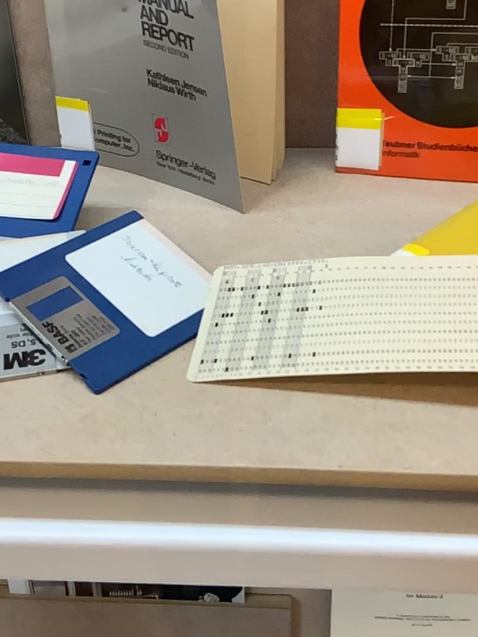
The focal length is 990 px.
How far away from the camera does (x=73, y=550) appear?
1.52ft

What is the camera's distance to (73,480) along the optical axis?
1.43 ft

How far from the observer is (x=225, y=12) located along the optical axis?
0.53 m

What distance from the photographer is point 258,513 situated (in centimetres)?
44

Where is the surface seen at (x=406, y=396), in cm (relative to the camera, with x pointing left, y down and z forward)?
(-8, 3, 45)

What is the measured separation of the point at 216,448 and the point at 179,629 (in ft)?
2.12

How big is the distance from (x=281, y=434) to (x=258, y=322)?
7 cm

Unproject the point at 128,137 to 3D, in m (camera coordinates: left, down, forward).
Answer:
(0.07, -0.11, 0.61)

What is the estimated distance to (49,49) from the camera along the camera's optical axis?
24.0 inches

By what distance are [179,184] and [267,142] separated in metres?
0.06

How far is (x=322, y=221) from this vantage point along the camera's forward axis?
0.57m

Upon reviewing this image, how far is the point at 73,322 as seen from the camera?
1.56 ft

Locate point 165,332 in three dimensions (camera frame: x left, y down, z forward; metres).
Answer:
(0.04, 0.01, 0.48)

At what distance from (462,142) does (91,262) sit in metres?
0.25

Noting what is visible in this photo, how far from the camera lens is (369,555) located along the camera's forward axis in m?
0.44

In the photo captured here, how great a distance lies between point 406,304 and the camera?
0.46 meters
